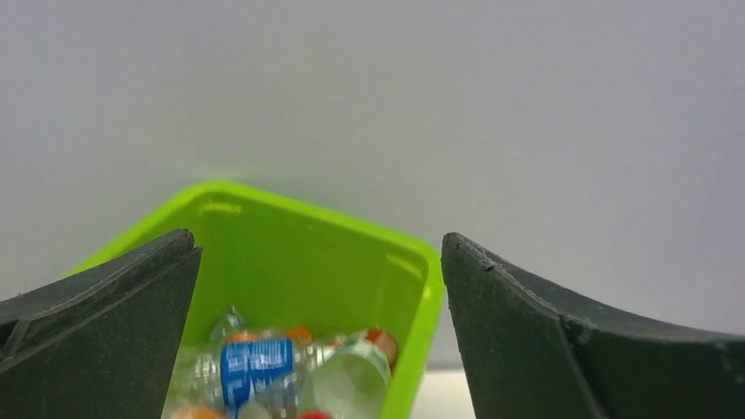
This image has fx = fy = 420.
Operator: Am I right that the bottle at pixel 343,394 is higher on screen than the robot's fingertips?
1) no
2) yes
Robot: 1
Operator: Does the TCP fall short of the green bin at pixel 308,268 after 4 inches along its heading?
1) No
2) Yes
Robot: 2
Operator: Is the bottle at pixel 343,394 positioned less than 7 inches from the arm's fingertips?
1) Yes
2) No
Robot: 2
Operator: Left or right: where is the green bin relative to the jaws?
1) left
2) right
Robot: 1
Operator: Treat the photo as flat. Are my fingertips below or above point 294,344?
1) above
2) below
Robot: 1
